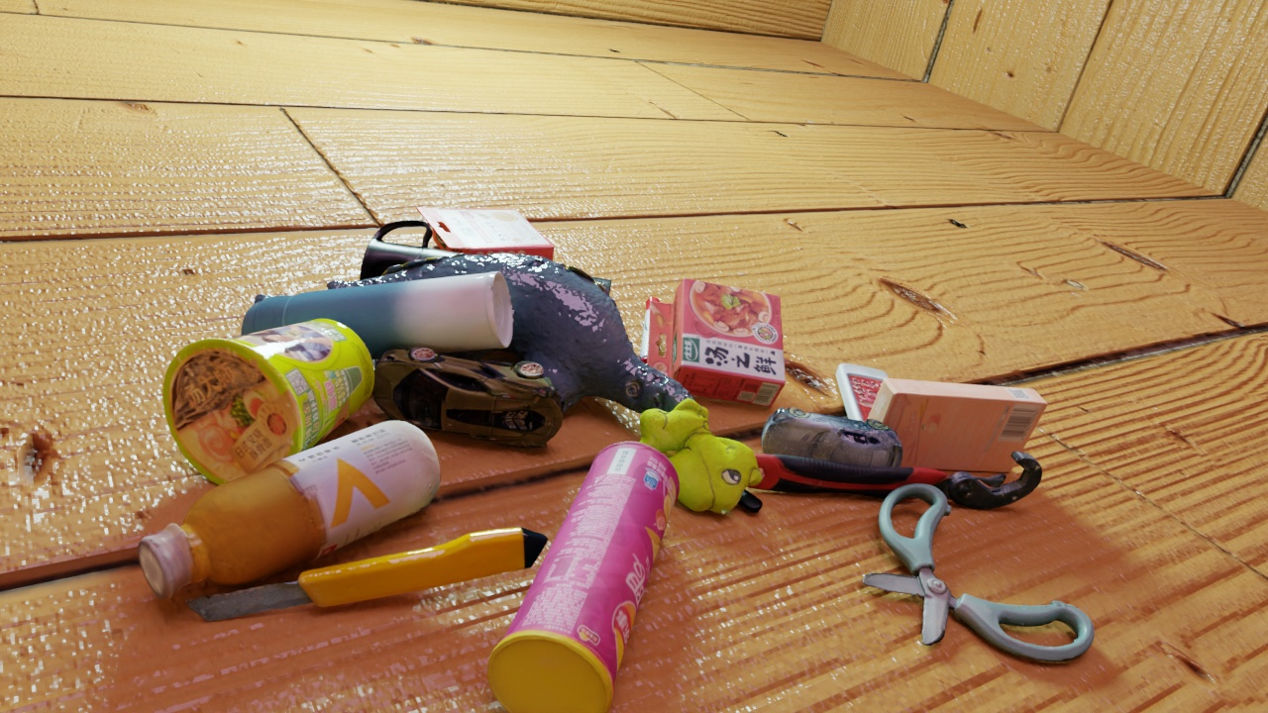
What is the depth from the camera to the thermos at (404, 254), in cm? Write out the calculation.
Edges: (361, 266), (610, 280)
True size across the view ≈ 25.0 cm
Apparent size = √((610 − 361)² + (280 − 266)²) = 249 px
Focal length ≈ 910 px
Distance from the camera = focal length × true size / apparent size = 910 × 25.0 / 249 = 91.4 cm
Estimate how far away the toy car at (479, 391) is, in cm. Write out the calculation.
Edges: (373, 387), (563, 413)
True size across the view ≈ 15.4 cm
Apparent size = √((563 − 373)² + (413 − 387)²) = 192 px
Distance from the camera = focal length × true size / apparent size = 910 × 15.4 / 192 = 73.0 cm
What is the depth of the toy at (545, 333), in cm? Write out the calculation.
Edges: (328, 285), (688, 395)
True size across the view ≈ 33.8 cm
Apparent size = √((688 − 328)² + (395 − 285)²) = 376 px
Distance from the camera = focal length × true size / apparent size = 910 × 33.8 / 376 = 81.8 cm
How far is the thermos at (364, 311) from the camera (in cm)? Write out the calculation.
Edges: (242, 328), (513, 309)
True size across the view ≈ 22.6 cm
Apparent size = √((513 − 242)² + (328 − 309)²) = 272 px
Distance from the camera = focal length × true size / apparent size = 910 × 22.6 / 272 = 75.6 cm
